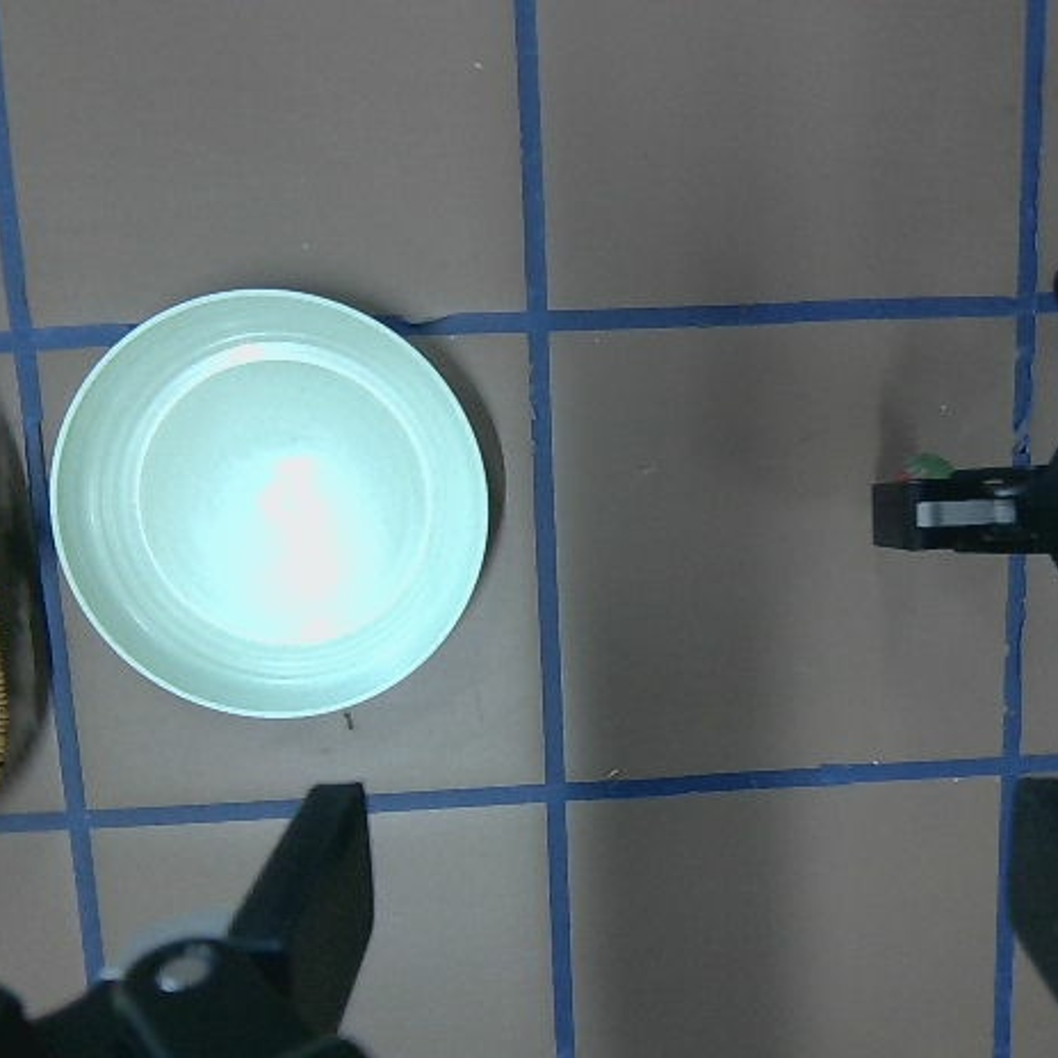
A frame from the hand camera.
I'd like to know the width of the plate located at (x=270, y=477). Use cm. 19.5 centimetres
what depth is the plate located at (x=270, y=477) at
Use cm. 50.2 centimetres
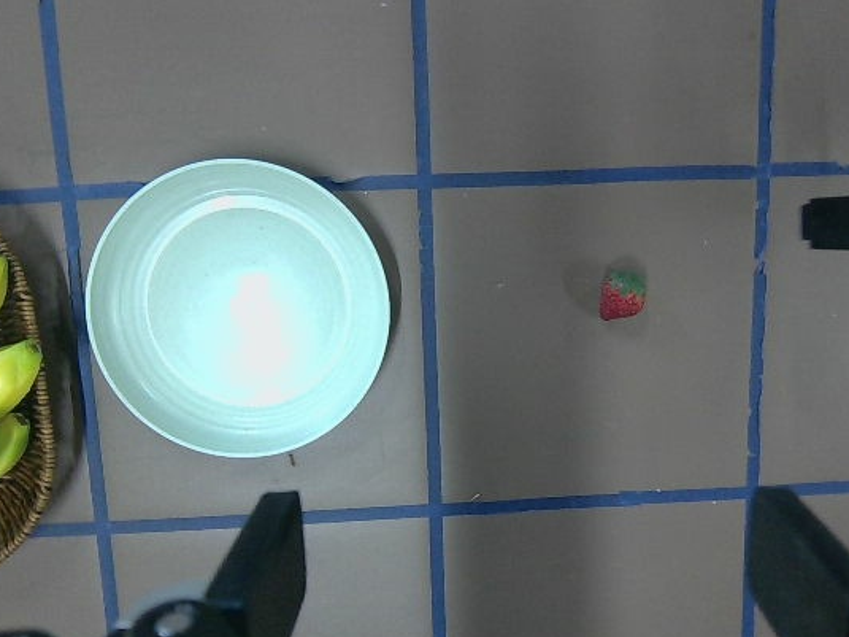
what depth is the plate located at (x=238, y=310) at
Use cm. 50.4 centimetres
